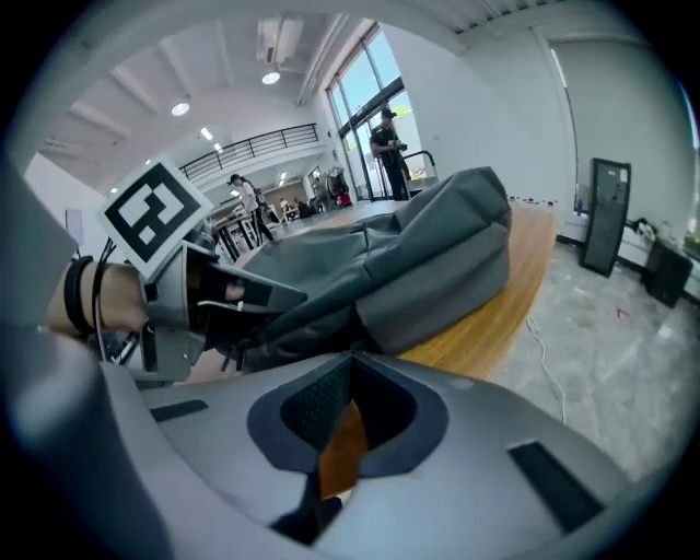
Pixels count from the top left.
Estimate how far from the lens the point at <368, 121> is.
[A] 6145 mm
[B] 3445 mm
[B]

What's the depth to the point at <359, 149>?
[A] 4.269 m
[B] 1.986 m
[A]

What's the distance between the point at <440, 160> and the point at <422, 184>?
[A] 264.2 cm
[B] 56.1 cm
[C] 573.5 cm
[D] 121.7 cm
[D]

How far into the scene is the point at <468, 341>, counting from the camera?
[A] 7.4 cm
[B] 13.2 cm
[B]

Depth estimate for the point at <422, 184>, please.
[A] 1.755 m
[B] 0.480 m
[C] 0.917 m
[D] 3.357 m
[A]

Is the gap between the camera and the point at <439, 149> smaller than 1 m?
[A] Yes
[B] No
[B]

